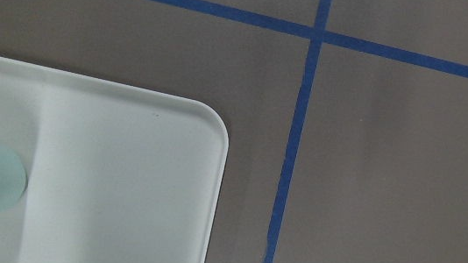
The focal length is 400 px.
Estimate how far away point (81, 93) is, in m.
0.34
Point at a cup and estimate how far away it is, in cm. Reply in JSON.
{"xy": [9, 177], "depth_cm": 33.6}
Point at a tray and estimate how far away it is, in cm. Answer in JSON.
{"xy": [106, 226], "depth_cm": 34.5}
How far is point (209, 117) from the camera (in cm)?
34.2
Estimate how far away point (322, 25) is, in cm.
34.9
